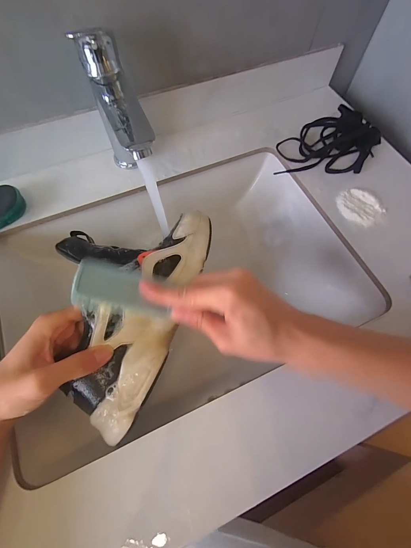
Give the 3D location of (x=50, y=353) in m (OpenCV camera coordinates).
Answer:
(-0.145, 0.074, 0.246)

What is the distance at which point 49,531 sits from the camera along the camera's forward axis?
23.3 centimetres

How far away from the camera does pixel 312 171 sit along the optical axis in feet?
1.324

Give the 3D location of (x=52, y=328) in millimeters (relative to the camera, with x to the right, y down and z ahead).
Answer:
(-144, 51, 248)

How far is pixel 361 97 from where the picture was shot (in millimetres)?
524

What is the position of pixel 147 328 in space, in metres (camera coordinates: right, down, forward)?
(-0.063, 0.059, 0.286)

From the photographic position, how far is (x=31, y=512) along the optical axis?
0.237 m

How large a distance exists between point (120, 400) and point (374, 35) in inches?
26.96

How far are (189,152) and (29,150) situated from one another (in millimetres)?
231

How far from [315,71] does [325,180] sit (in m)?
0.230

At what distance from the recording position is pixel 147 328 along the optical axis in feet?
0.938

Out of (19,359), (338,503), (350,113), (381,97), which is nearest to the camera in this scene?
(19,359)

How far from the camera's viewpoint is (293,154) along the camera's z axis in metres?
0.413

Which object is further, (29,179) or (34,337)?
(29,179)

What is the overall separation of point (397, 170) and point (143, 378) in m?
0.473

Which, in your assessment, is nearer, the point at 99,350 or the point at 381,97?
the point at 99,350

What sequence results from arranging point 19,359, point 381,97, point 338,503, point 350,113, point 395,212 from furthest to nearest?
point 338,503, point 381,97, point 350,113, point 395,212, point 19,359

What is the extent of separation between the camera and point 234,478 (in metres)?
0.248

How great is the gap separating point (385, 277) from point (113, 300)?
0.330 m

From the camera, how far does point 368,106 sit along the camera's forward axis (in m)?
0.524

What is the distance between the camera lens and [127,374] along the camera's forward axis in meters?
0.264

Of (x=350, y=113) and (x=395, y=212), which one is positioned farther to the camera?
(x=350, y=113)

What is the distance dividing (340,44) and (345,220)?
0.313 metres
